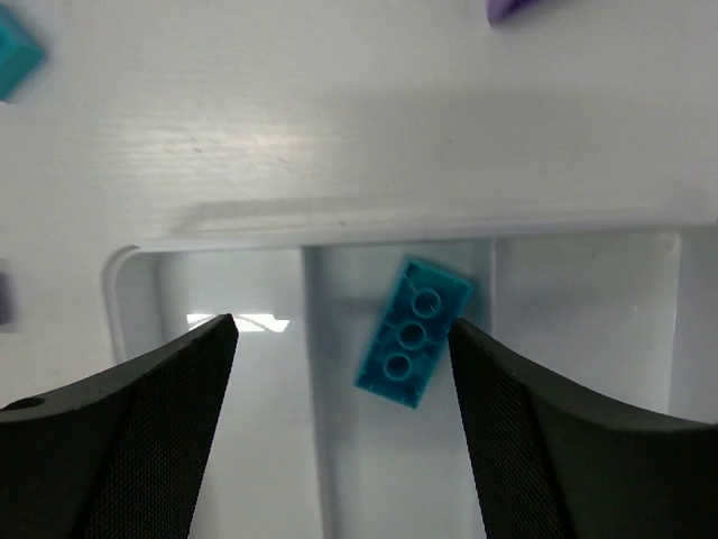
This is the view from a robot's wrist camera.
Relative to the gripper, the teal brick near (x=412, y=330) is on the right.
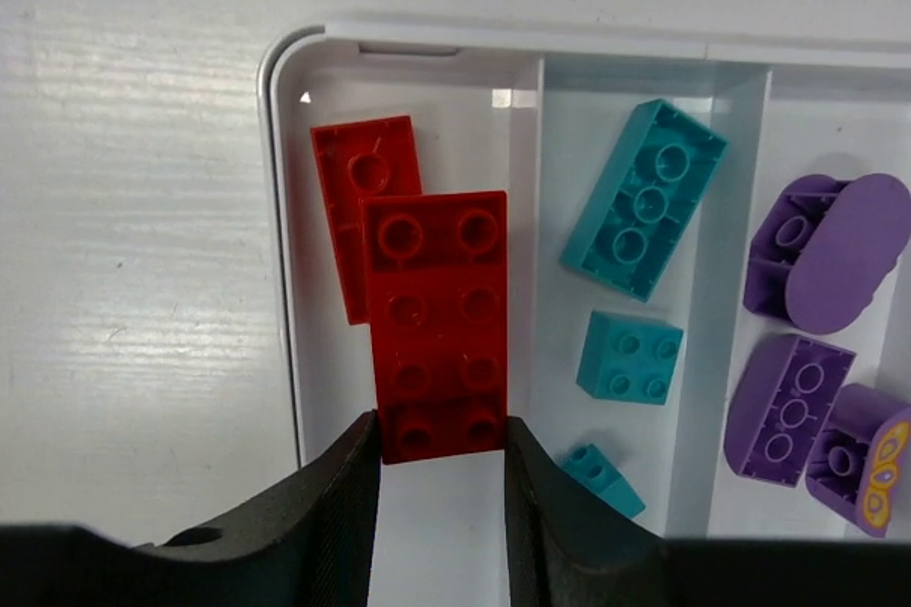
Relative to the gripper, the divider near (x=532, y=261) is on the right.
